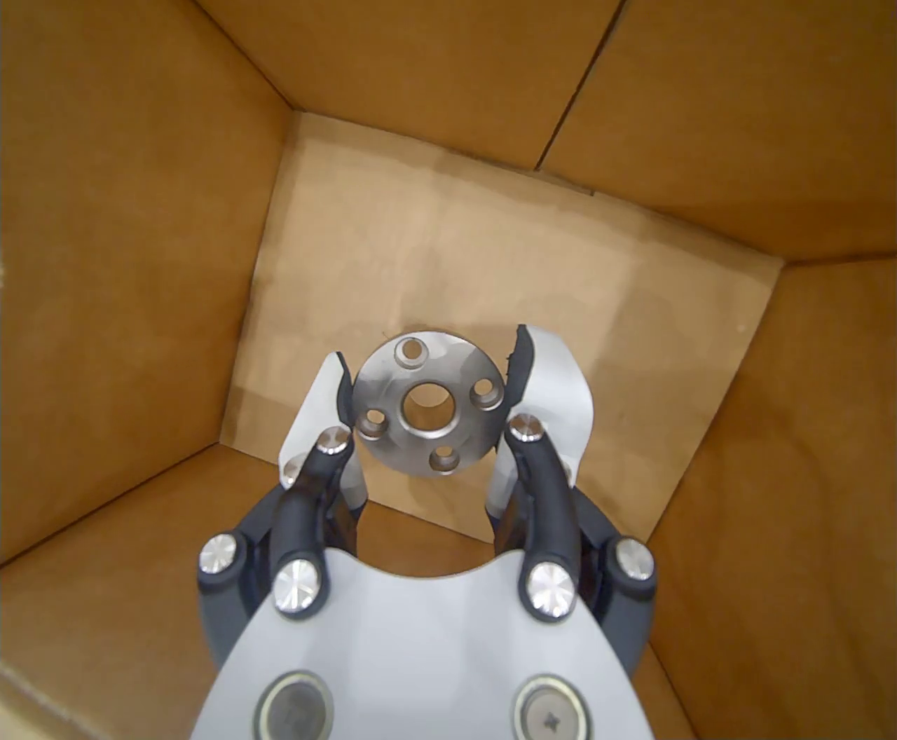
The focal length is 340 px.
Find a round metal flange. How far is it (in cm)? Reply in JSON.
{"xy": [446, 361], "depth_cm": 10.9}
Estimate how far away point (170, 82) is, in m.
0.117
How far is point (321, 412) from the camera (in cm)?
9.6
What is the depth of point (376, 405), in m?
0.113
